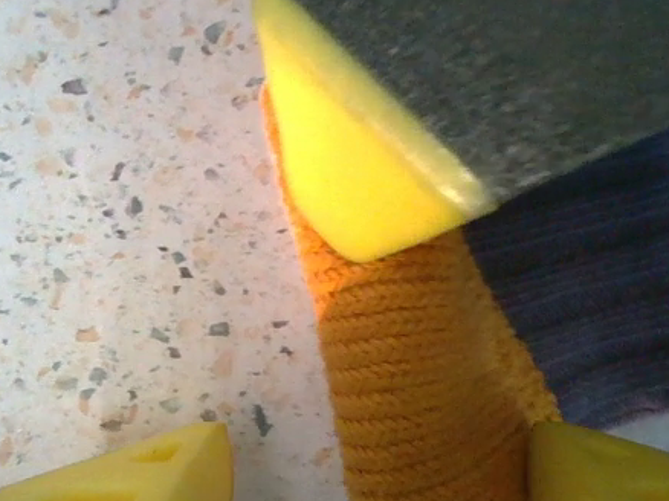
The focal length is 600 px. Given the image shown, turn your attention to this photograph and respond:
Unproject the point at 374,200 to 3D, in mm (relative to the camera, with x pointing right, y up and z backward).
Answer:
(4, 5, -65)

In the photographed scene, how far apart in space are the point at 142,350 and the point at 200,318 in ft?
0.035

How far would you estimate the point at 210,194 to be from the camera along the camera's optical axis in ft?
0.343

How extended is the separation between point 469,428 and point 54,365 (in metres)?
0.066

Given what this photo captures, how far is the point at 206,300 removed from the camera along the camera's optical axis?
105mm

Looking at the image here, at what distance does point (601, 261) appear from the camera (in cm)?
11.0

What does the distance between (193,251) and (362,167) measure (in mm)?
51

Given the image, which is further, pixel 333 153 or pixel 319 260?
pixel 319 260

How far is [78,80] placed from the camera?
9.9 cm

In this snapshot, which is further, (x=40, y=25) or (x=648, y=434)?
(x=648, y=434)

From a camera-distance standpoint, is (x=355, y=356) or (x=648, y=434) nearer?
(x=355, y=356)

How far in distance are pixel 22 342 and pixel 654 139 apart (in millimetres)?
118

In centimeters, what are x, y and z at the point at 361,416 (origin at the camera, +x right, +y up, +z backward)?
(0.4, -2.3, -8.6)

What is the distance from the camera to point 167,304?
4.08 inches

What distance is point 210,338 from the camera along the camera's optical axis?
10.5cm

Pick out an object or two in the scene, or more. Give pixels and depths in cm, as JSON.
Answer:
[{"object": "bunched cuff", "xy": [414, 437], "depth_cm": 8.3}]

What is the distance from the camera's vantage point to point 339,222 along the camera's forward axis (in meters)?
0.075

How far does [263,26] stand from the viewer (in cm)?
6.1
